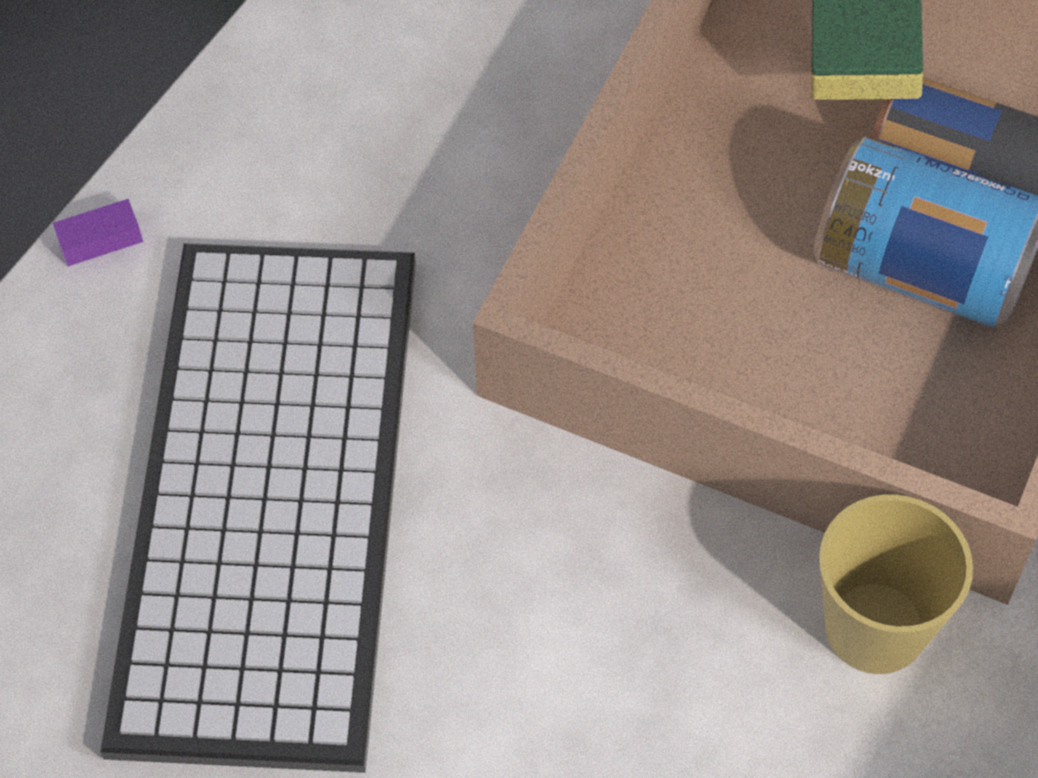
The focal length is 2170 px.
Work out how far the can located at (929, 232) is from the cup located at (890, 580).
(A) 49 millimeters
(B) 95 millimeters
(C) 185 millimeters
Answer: (C)
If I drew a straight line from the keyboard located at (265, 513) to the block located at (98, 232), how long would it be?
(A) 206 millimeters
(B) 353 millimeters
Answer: (A)
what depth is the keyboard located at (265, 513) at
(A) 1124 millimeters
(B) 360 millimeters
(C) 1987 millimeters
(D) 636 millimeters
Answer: (A)
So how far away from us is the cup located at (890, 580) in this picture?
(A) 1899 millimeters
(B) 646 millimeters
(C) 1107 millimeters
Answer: (C)
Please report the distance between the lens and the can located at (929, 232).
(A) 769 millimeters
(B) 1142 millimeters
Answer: (B)
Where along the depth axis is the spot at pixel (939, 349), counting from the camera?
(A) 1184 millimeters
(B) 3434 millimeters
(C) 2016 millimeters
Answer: (A)
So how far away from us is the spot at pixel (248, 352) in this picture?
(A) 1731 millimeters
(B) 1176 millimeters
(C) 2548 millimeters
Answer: (B)
